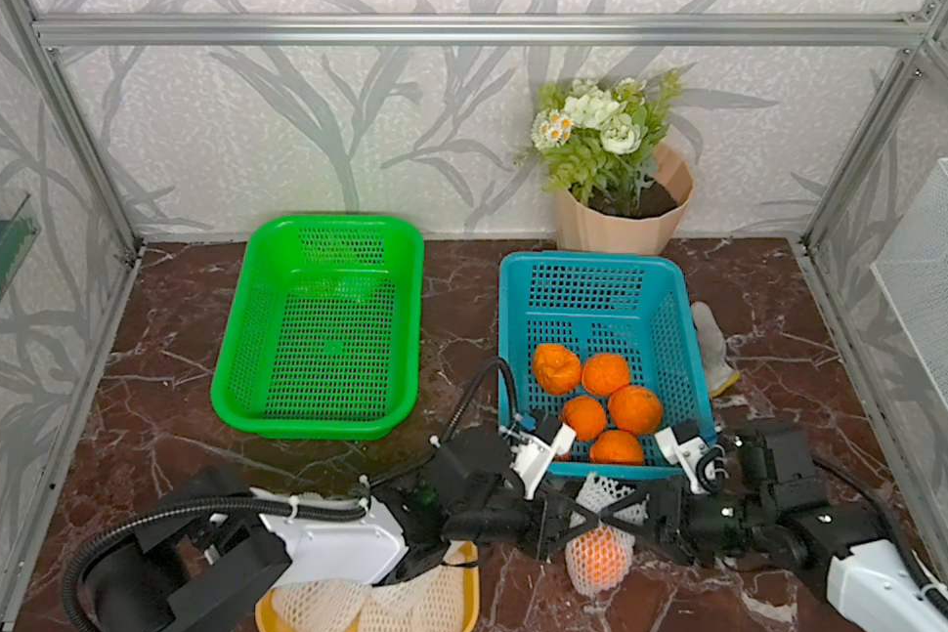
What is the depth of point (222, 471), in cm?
51.4
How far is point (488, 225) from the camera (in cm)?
125.8
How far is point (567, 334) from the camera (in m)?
1.096
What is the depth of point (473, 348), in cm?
109.1
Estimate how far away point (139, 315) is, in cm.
113.4
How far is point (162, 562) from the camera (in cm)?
49.1
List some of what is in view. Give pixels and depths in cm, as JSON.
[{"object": "green plastic basket", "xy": [320, 332], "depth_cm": 109.3}, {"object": "yellow plastic tray", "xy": [273, 624], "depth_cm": 82.1}, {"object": "white yellow work glove", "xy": [720, 374], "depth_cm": 104.7}, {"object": "potted white flower plant", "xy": [605, 164], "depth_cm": 93.6}]
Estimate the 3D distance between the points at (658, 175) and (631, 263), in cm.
16.2
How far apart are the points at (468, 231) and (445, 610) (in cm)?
65.7
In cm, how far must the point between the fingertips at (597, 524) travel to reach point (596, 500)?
2.8
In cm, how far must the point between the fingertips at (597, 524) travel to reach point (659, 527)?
8.5
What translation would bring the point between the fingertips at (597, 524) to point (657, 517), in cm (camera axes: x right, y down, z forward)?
4.5, -2.9, -7.0
